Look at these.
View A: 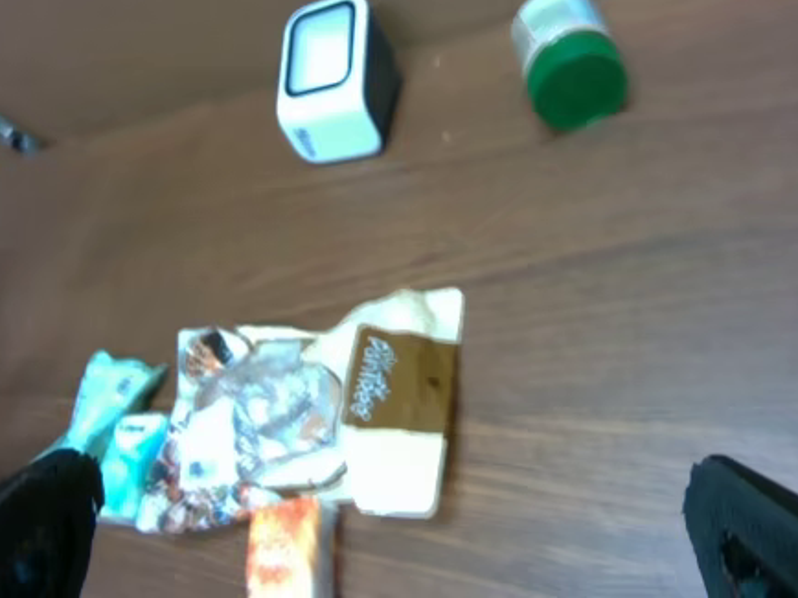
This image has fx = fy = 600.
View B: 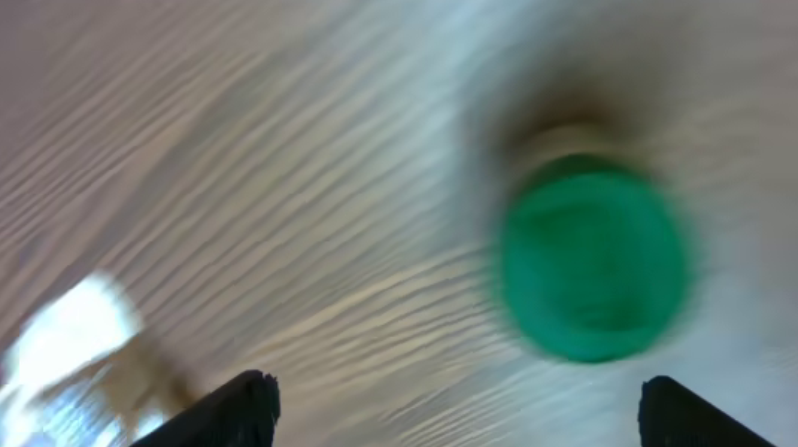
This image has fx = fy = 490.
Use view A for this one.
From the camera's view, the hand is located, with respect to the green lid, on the left.
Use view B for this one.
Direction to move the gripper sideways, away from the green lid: left.
